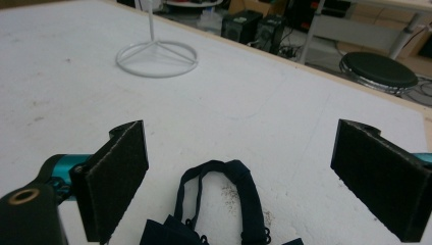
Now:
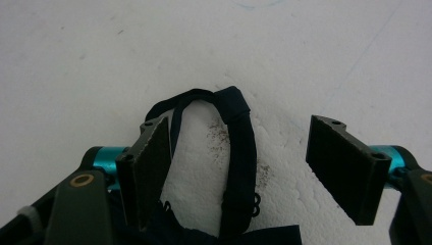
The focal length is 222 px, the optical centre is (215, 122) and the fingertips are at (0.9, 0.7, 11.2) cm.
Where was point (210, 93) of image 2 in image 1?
[222, 163]
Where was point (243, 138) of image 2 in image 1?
[249, 188]
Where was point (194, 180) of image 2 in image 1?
[216, 226]
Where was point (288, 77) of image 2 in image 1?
[268, 155]
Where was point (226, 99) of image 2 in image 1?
[233, 165]
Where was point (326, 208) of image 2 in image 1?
[317, 238]
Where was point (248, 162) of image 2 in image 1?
[254, 205]
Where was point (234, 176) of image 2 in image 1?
[247, 217]
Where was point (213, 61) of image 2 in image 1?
[218, 148]
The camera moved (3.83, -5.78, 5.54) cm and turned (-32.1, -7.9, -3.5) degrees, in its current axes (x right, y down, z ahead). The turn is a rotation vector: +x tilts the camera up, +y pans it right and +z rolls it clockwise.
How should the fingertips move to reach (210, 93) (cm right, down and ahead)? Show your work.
Match in image 1: (222, 163)
Lens distortion: small
With the camera's turn undone = (222, 163) rotated by (32.1, 7.9, 3.5) degrees = (256, 35)
Parallax in y = 35 - 93 = -58 px
Pixels from centre = 35 - 122 = -87 px
Depth = (focal length * move down - pixels from centre * move ahead) / parallax = (222 * (-5.78) - (-87) * 5.54) / (-58) = (-1283.16 - (-481.98)) / (-58) = -801.18 / (-58) = 13.8 cm
Right of the camera = (x - centre x) * depth / focal length = (210 - 215) * 13.8 / 222 = -0.3 cm
Down from the camera = (y - centre y) * depth / focal length = (93 - 122) * 13.8 / 222 = -1.8 cm
Offset = (right, down, depth) - fingertips = (-0.3, -1.8, 13.8) - (0.9, 0.7, 11.2) = (-1.2, -2.5, 2.6) cm
Would closing now pinch that exact spot? no
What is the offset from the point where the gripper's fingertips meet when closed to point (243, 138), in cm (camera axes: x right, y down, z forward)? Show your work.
Match in image 1: (249, 188)
Lens distortion: small
With the camera's turn undone = (249, 188) rotated by (32.1, 7.9, 3.5) degrees = (281, 63)
Parallax in y = 63 - 138 = -75 px
Pixels from centre = 63 - 122 = -59 px
Depth = (focal length * move down - pixels from centre * move ahead) / parallax = (222 * (-5.78) - (-59) * 5.54) / (-75) = (-1283.16 - (-326.86)) / (-75) = -956.3 / (-75) = 12.8 cm
Right of the camera = (x - centre x) * depth / focal length = (243 - 215) * 12.8 / 222 = 1.6 cm
Down from the camera = (y - centre y) * depth / focal length = (138 - 122) * 12.8 / 222 = 0.9 cm
Offset = (right, down, depth) - fingertips = (1.6, 0.9, 12.8) - (0.9, 0.7, 11.2) = (0.7, 0.2, 1.6) cm
Would closing now pinch that exact spot? maybe
